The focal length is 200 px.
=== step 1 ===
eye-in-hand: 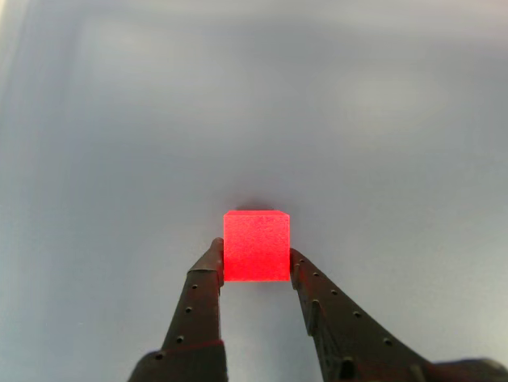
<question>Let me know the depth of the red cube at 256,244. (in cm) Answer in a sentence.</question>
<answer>The camera depth at the red cube at 256,244 is 11.4 cm.</answer>
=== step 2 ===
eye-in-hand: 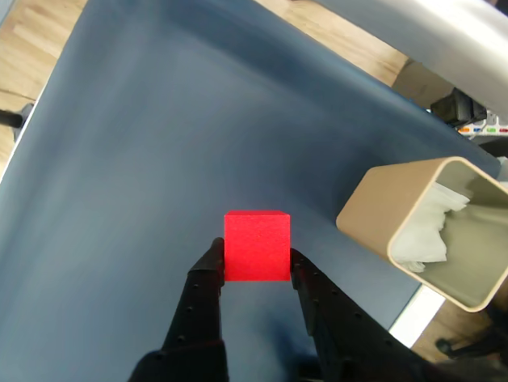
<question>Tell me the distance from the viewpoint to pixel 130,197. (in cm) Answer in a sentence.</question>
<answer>The depth of pixel 130,197 is 18.2 cm.</answer>
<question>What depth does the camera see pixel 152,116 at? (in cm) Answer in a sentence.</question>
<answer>The camera is separated from pixel 152,116 by 17.5 cm.</answer>
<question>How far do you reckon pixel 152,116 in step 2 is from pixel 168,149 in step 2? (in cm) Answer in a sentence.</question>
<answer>The actual distance between pixel 152,116 in step 2 and pixel 168,149 in step 2 is close to 3.2 cm.</answer>
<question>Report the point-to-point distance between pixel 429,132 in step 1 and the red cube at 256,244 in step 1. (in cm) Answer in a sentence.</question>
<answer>The vector from pixel 429,132 in step 1 to the red cube at 256,244 in step 1 has a length of 15.8 cm.</answer>
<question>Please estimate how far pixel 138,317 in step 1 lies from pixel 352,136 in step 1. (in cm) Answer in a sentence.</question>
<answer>A straight line from pixel 138,317 in step 1 to pixel 352,136 in step 1 would be 20.7 cm long.</answer>
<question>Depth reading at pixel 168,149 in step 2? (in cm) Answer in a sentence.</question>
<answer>Seen from the camera, pixel 168,149 in step 2 lies at a depth of 17.9 cm.</answer>
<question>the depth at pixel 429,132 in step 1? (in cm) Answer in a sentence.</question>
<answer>The range from the camera to pixel 429,132 in step 1 is 15.5 cm.</answer>
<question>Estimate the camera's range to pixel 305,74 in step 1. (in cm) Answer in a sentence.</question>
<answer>The depth of pixel 305,74 in step 1 is 15.1 cm.</answer>
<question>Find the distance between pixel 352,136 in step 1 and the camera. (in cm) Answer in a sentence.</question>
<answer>From the lens, pixel 352,136 in step 1 is about 15.2 cm away.</answer>
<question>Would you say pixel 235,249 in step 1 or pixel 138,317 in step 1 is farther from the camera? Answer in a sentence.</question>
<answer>Of pixel 235,249 in step 1 and pixel 138,317 in step 1, the one farther from the camera is pixel 138,317 in step 1.</answer>
